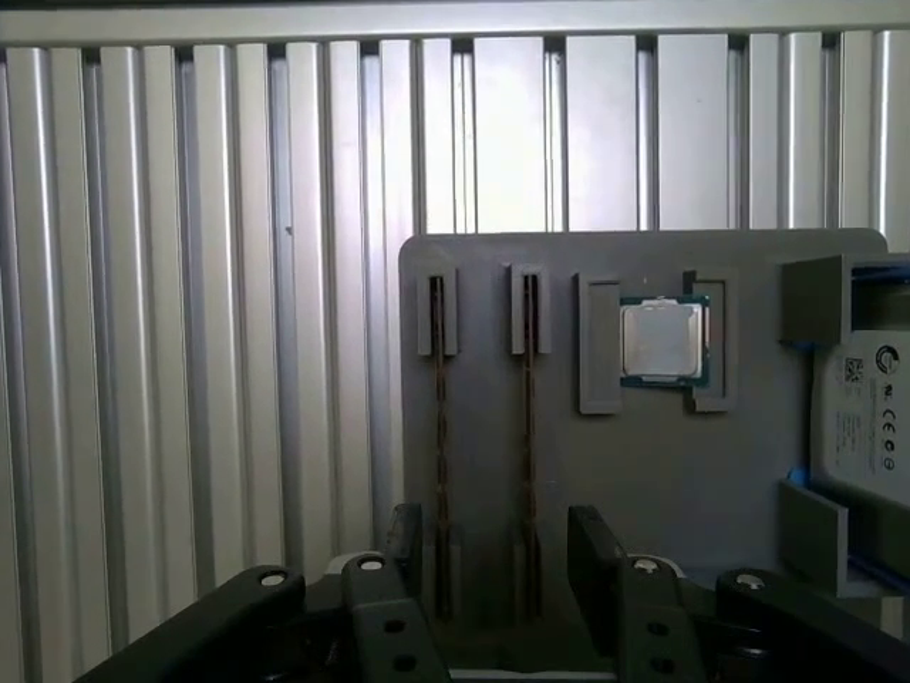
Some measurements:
The breadth of the square silver processor chip near x=664, y=340 is about 1.3 inches.
The square silver processor chip near x=664, y=340 sits 8.9 inches from the camera.
From where the picture was taken, the grey parts holder near x=680, y=468 is about 9.3 inches away.
